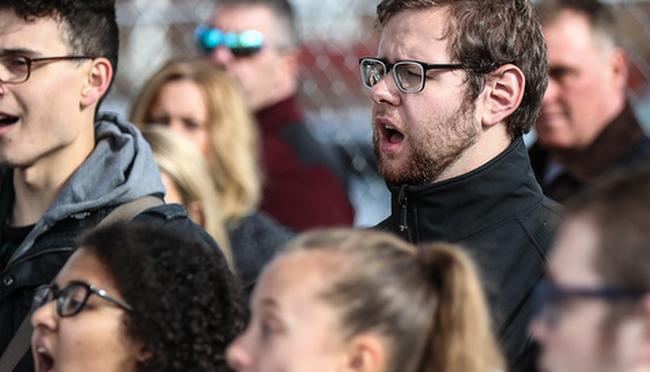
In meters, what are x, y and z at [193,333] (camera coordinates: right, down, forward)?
(-0.28, 0.31, 5.39)

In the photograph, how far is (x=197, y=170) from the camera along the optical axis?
9248mm

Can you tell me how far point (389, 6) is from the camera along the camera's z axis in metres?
6.46

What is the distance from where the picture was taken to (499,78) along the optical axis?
248 inches

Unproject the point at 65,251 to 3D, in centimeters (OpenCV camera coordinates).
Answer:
(-70, 18, 694)

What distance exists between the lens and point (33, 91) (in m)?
7.39

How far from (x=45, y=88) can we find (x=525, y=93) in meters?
1.66

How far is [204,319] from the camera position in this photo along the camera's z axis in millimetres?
5458

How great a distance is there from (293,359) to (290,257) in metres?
0.29

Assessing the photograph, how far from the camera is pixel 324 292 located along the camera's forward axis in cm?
437

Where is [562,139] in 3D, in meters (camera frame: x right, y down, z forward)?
(0.89, -0.18, 9.66)

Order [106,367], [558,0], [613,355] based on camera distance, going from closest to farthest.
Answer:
[613,355]
[106,367]
[558,0]

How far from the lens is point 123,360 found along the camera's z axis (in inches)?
209

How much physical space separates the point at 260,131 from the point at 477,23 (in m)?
5.56

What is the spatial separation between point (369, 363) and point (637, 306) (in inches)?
31.5

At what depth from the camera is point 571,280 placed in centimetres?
375

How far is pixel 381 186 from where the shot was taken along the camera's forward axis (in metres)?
18.0

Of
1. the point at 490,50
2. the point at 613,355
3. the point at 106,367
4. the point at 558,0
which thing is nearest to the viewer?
the point at 613,355

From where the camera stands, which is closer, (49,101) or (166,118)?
(49,101)

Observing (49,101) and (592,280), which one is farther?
(49,101)

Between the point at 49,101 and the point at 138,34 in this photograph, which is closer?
the point at 49,101

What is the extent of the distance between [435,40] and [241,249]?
135 inches

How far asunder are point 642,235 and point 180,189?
18.6 ft
